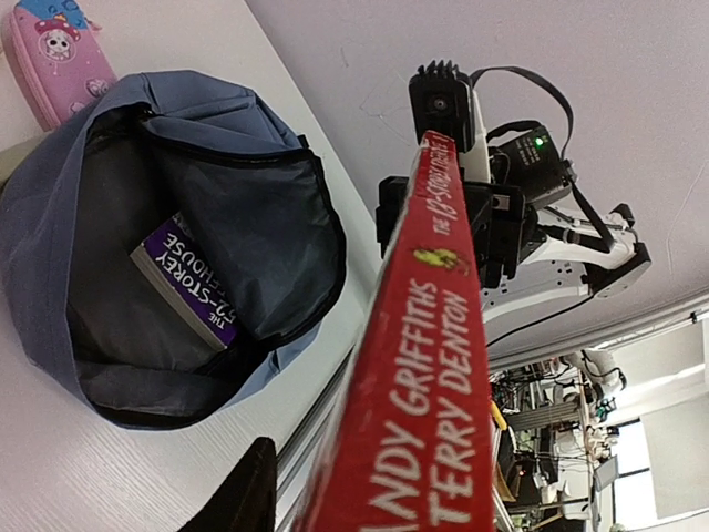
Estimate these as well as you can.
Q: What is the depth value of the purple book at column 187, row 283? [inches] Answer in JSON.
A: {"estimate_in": 13.4}
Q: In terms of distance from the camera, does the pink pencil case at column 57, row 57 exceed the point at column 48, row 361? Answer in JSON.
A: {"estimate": true}
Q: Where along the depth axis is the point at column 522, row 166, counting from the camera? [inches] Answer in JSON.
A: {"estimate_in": 10.9}
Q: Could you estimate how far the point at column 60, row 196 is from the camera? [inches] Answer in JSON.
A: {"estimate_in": 7.8}
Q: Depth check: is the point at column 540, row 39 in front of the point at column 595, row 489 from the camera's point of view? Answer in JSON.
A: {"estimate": true}
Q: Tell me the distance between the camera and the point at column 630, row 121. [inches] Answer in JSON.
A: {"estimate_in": 20.1}
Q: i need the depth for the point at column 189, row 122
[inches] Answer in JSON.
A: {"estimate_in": 13.5}
